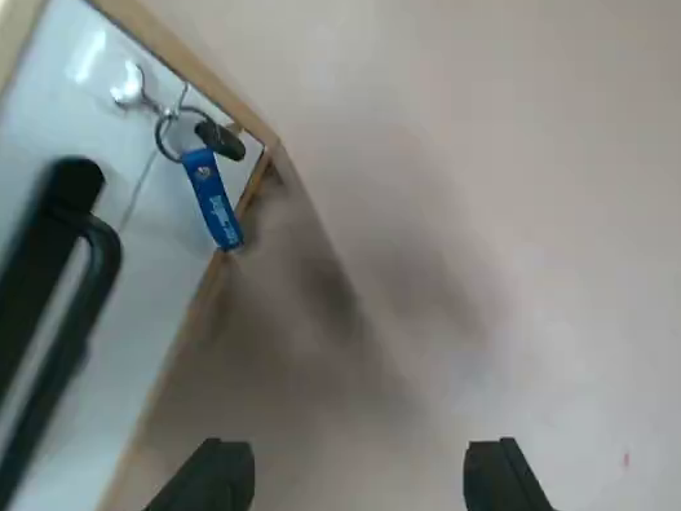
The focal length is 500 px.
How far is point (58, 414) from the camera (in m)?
0.267
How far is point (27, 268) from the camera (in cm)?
20.2
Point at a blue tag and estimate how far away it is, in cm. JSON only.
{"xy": [200, 162], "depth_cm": 25.1}
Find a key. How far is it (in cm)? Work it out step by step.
Location: (215, 136)
Edges: (198, 124), (243, 156)
Size in the image = √((243 - 198)² + (156 - 124)²) = 55 px
Physical size ≈ 2.7 cm
Depth = focal length × physical size / size in the image = 500 × 2.7 / 55 = 24.5 cm
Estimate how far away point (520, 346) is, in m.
0.334
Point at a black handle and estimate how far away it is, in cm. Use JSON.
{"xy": [60, 220], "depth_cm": 20.2}
